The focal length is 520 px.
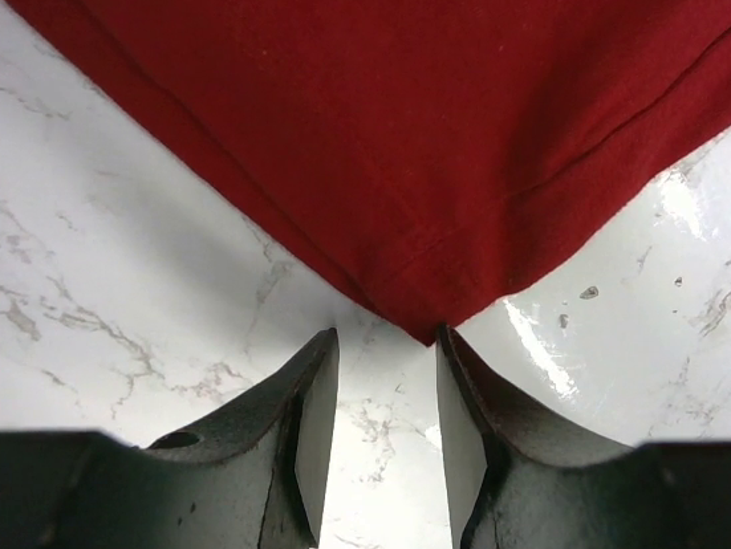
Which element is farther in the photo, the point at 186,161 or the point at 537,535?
the point at 186,161

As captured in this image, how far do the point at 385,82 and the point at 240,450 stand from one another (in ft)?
0.26

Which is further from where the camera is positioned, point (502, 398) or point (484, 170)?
point (484, 170)

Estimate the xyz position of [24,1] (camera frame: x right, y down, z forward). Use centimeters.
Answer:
(-6.2, -5.0, 9.7)

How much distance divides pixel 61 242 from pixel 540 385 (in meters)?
0.15

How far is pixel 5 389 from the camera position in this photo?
0.15m

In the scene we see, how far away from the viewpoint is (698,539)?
2.9cm

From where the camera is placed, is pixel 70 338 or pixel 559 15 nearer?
pixel 559 15

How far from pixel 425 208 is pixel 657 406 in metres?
0.13

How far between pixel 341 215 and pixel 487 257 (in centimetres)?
3.9

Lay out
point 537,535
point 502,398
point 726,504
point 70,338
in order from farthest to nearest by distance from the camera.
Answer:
1. point 70,338
2. point 502,398
3. point 537,535
4. point 726,504

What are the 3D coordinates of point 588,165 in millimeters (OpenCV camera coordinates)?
(52, -25, 118)

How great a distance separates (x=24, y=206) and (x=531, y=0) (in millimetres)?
119

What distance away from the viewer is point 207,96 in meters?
0.11

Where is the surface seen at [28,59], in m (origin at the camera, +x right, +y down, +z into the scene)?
(-0.065, -0.042, 0.103)

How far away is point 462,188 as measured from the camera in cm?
12.3

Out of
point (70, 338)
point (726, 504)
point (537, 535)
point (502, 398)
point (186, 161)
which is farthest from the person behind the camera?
point (70, 338)

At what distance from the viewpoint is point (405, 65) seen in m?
0.11

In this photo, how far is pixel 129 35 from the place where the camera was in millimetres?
100

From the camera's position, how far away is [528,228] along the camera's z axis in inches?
5.06

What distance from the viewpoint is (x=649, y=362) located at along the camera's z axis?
17.0 cm

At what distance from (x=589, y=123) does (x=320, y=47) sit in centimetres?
6.1

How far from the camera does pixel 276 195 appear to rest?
122 mm
